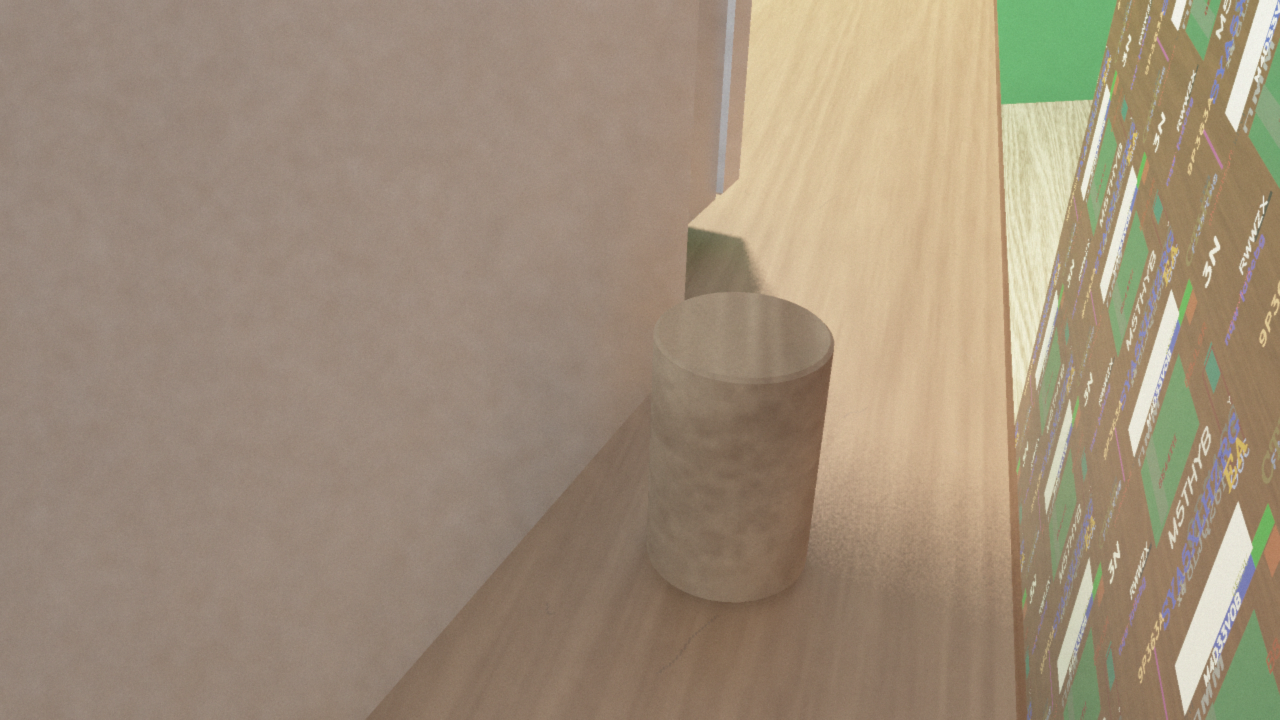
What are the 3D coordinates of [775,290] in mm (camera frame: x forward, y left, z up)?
(278, -34, 17)

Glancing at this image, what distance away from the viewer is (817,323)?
17.5cm

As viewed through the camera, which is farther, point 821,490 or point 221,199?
point 821,490

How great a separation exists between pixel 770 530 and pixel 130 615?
9.6 centimetres

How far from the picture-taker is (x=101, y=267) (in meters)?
0.099

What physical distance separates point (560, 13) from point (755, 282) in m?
0.130

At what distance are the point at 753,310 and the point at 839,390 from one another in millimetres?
68

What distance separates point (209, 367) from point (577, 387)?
93 millimetres

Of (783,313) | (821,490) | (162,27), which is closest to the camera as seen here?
(162,27)

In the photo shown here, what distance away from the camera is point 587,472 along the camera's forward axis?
212 millimetres

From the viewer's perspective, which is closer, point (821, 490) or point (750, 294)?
point (750, 294)

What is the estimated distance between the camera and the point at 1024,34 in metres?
3.272

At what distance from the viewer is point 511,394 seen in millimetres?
178

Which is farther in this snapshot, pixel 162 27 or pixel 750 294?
pixel 750 294

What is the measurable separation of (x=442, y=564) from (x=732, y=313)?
6.0 centimetres

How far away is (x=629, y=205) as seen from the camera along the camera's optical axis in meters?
0.203

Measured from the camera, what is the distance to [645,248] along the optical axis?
0.704ft

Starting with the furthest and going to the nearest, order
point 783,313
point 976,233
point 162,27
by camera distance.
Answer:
point 976,233 → point 783,313 → point 162,27

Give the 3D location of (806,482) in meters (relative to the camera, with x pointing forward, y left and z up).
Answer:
(0.176, -0.026, -0.019)

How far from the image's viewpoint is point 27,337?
94 mm

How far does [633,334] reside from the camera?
0.220m

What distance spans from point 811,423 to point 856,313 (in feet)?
0.346

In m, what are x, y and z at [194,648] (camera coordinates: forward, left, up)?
(0.123, 0.049, -0.032)
